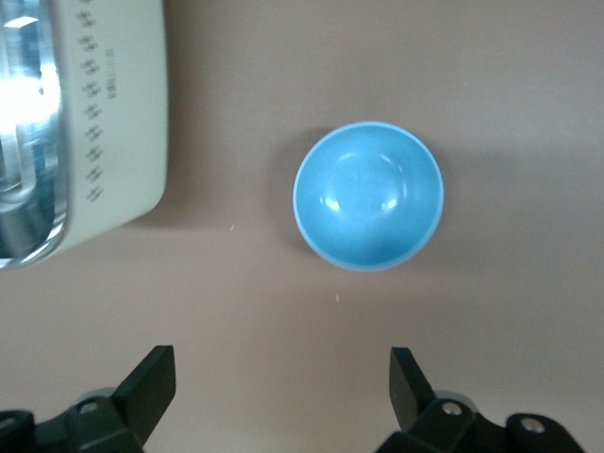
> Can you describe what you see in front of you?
A round, empty blue bowl sits on a plain, light greyish-beige surface. At the upper left is part of a white appliance-like object with a shiny, transparent-looking section and a row of dark markings. The two black fingers of my gripper reach in from the bottom of the view.
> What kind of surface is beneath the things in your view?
A plain, smooth, greyish-beige surface
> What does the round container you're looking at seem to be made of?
It looks like smooth, glossy plastic, though it could be glazed ceramic.
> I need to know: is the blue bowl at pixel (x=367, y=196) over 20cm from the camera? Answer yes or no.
Yes.
